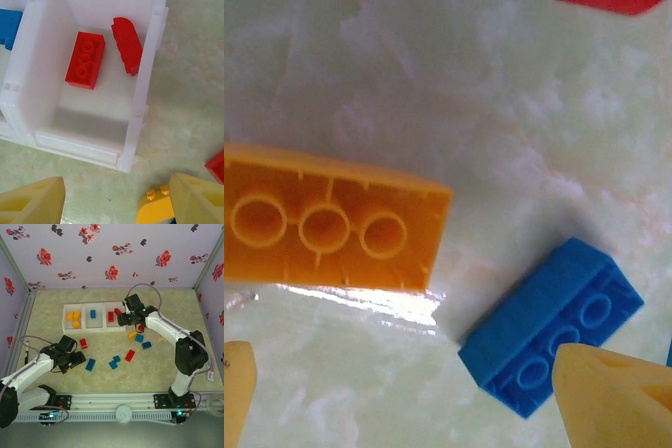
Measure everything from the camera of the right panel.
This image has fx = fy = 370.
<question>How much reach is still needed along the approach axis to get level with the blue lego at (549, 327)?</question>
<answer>3 centimeters.</answer>
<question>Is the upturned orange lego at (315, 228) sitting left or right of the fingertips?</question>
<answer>The upturned orange lego at (315, 228)? left.</answer>
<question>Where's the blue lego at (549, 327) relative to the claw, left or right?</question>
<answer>Right.</answer>
